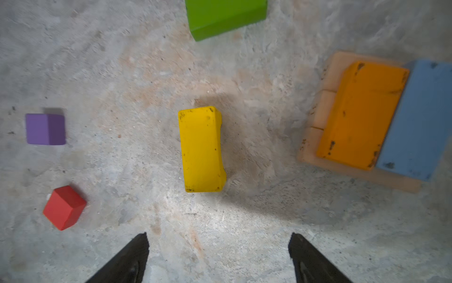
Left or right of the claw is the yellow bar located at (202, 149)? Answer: Left
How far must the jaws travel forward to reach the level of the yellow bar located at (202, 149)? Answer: 4.6cm
